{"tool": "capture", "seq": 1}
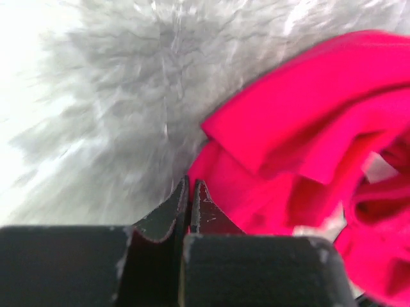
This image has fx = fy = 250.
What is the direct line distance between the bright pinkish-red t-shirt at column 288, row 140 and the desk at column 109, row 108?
~10.1cm.
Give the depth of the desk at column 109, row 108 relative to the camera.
~13.3cm.
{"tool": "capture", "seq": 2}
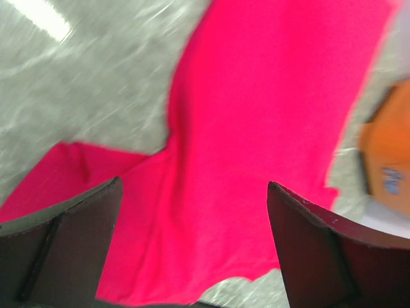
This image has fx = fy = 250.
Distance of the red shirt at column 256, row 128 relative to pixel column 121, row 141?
~20.5cm.
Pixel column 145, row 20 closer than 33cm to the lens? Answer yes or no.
Yes.
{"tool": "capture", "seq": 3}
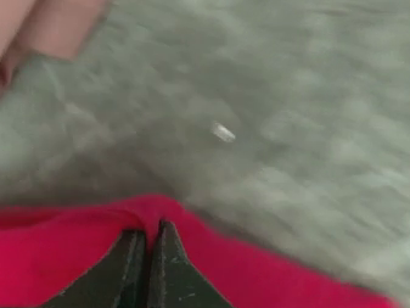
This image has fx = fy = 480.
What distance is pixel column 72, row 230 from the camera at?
~19.1cm.
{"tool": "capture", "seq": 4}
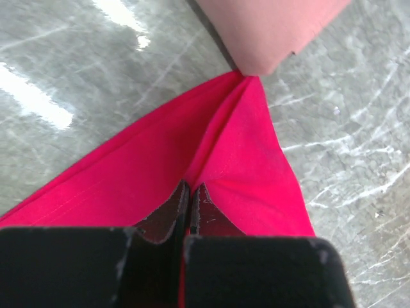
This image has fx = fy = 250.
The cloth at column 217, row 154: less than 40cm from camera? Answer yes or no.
Yes.
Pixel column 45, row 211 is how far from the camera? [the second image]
~9.5cm.
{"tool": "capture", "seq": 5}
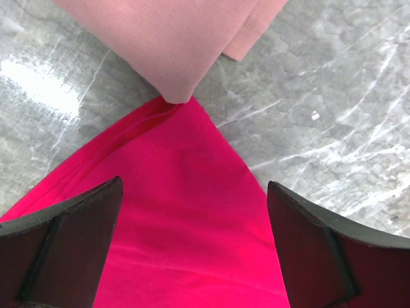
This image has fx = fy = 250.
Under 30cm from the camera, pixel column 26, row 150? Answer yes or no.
Yes.
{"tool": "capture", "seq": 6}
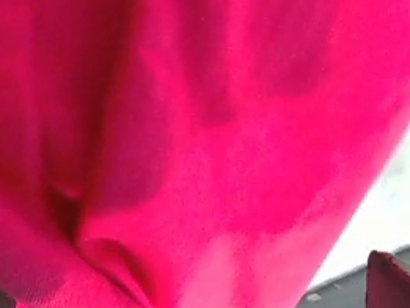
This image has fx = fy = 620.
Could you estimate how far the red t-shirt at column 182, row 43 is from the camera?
~12.4cm.
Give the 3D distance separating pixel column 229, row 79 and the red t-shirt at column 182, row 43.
~1.6cm.
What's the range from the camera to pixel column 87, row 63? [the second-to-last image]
~13.7cm.
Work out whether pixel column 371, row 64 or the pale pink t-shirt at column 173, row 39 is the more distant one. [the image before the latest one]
Pixel column 371, row 64.
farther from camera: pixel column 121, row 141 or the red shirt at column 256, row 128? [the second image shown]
The red shirt at column 256, row 128.
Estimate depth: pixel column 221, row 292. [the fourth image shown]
~2.9cm.
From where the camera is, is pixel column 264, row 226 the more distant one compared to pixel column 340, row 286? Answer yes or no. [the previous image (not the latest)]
Yes.
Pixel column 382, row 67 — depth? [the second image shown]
~57.7cm.
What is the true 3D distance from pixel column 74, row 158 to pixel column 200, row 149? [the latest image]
~2.9cm.
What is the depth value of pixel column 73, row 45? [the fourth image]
~15.0cm.
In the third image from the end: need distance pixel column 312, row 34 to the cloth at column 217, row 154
~9.6cm.
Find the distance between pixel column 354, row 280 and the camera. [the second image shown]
~6.2cm.
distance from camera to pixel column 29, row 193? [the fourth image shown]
~17.4cm.
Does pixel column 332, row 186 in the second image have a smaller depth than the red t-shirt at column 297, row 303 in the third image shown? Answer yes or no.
No.
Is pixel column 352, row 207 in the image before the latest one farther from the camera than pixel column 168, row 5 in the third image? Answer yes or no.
Yes.
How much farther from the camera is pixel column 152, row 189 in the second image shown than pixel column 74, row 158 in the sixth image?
17.2cm.
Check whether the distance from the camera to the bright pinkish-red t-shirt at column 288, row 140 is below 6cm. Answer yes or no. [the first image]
No.
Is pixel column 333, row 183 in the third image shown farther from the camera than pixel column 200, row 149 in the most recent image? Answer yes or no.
Yes.
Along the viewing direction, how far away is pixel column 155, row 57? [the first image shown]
~13.5cm.
